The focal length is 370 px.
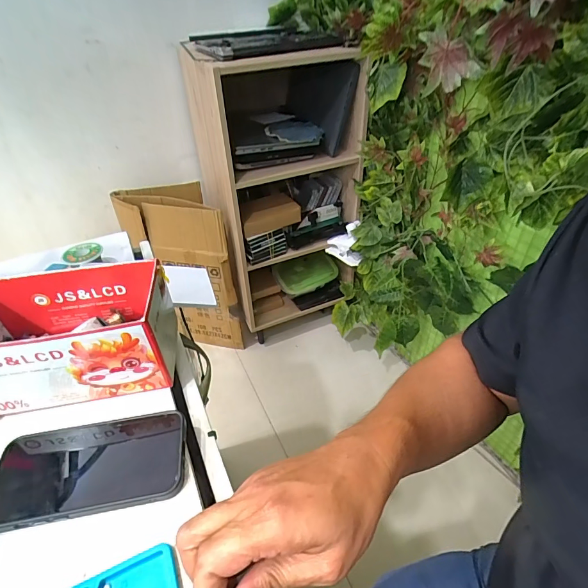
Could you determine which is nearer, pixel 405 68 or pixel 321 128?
pixel 405 68

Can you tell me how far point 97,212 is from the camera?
138.2 cm

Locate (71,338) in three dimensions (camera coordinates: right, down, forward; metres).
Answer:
(-0.182, 0.036, 0.307)

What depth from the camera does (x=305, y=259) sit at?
135.3cm

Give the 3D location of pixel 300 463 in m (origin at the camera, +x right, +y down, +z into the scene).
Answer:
(0.004, 0.122, 0.270)

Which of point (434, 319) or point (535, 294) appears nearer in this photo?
point (535, 294)

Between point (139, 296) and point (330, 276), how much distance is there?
969 millimetres

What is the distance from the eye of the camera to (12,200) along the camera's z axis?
1219 millimetres

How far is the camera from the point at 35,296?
38.5cm

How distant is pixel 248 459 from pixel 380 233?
74.6 cm

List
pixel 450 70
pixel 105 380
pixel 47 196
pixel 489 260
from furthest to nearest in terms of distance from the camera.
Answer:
pixel 47 196 > pixel 489 260 > pixel 450 70 > pixel 105 380

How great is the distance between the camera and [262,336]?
143.0 cm

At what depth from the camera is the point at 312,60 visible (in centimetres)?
89.0

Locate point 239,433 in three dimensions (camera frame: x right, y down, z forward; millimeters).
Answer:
(-161, 415, 1116)

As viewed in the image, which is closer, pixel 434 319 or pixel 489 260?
pixel 489 260

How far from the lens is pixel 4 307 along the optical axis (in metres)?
0.386

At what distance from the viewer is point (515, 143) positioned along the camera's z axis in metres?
0.573

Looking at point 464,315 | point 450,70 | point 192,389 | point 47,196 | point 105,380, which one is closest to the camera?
point 105,380

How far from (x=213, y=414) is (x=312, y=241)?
0.629m

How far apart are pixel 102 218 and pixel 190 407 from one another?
126.2cm

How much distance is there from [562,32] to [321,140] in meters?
0.608

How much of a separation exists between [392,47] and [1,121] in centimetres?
112.7

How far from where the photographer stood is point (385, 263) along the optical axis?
1094mm
